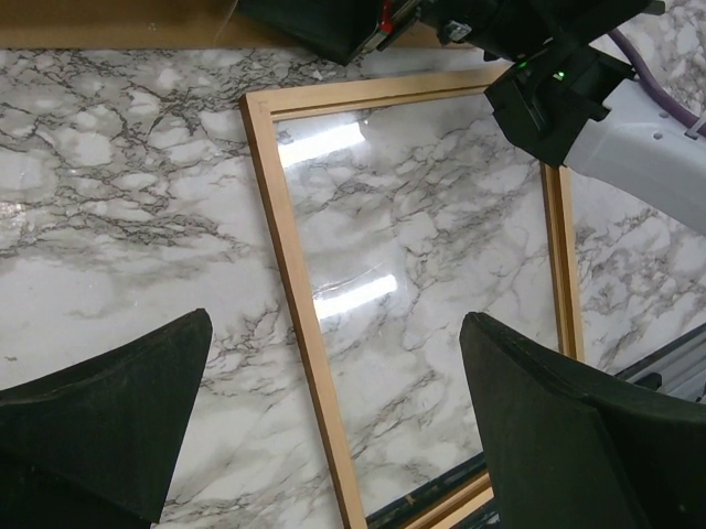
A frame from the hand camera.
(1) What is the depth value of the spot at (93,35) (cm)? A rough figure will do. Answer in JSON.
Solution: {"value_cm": 27}
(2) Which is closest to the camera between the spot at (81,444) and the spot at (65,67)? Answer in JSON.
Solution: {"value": "spot at (81,444)"}
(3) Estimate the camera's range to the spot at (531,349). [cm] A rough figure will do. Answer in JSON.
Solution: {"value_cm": 10}
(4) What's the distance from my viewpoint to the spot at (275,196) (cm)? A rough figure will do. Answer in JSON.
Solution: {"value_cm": 32}
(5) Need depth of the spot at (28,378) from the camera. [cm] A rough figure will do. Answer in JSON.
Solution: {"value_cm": 27}
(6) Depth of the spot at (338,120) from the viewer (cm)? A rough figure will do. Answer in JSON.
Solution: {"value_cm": 35}
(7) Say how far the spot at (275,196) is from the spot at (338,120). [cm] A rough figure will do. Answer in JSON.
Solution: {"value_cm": 9}
